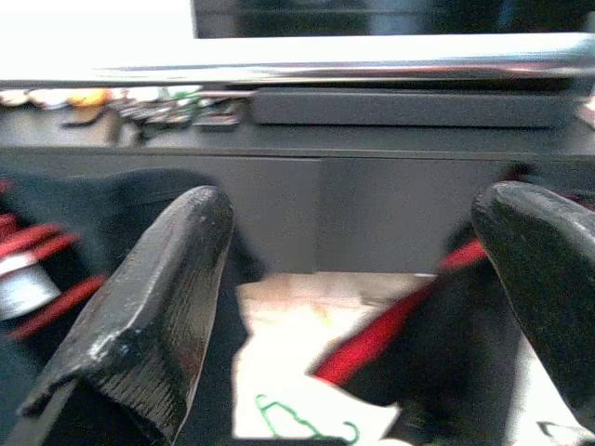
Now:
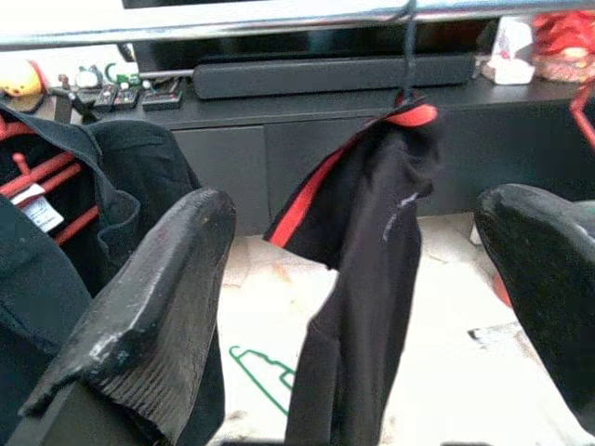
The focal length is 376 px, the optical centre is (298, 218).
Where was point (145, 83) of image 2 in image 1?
[203, 101]
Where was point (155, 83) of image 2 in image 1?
[216, 101]
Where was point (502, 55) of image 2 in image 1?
out of view
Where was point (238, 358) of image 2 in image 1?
[263, 409]
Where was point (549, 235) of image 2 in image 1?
on the gripper
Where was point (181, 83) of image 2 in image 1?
[240, 104]
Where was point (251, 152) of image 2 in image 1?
[303, 186]
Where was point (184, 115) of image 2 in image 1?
[236, 139]
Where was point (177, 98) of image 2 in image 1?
[231, 121]
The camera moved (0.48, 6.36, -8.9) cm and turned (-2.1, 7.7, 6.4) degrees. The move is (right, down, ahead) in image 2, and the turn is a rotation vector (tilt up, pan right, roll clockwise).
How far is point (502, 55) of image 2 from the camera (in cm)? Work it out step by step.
In image 1: out of view, so can't triangulate
Depth by eye ~ 110.7 cm
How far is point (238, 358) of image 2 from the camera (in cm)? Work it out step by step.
In image 1: (263, 409)
Lens distortion: small
With the camera's turn undone = (263, 409) rotated by (2.1, -7.7, -6.4) degrees = (233, 401)
Shift in y = 401 - 358 = 43 px
Pixels from centre = 401 - 218 = 183 px
Depth = (focal length * move down - pixels from centre * move ahead) / shift = (376 * 6.36 - 183 * (-8.9)) / 43 = (2391.36 - (-1628.7)) / 43 = 4020.06 / 43 = 93.5 cm
